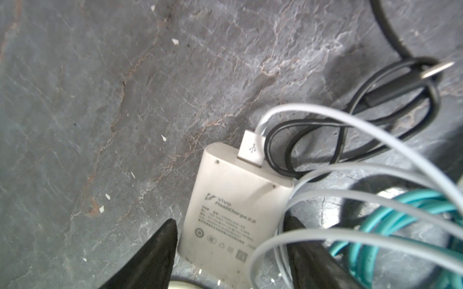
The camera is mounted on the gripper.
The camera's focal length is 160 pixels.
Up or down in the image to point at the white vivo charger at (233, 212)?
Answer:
up
